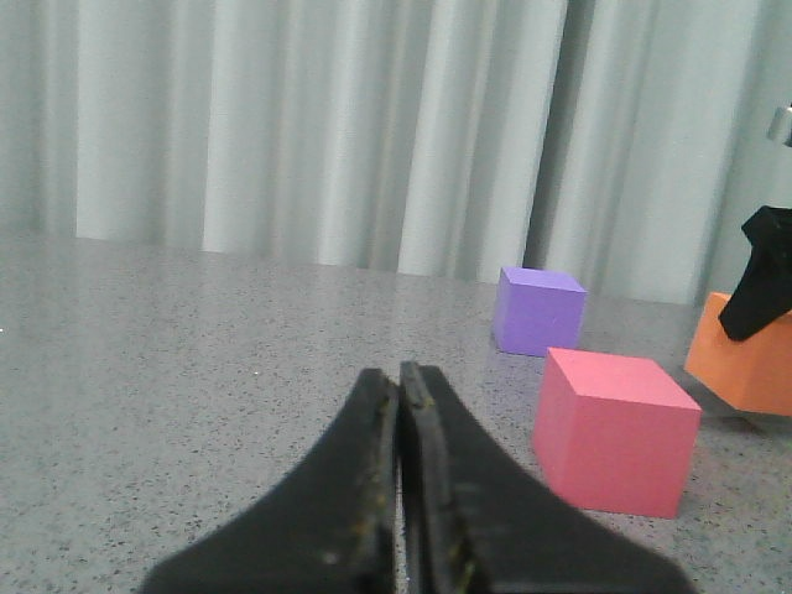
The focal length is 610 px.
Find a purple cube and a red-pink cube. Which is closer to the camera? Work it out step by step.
Purple cube: at (540, 303), depth ≈ 49.1 cm
Red-pink cube: at (616, 423), depth ≈ 29.3 cm
Compare the depths: 29.3 < 49.1
Answer: red-pink cube
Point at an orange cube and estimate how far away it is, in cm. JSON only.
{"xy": [749, 371], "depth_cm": 40.1}
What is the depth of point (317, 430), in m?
0.348
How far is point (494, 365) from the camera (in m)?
0.471
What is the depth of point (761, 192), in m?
0.727
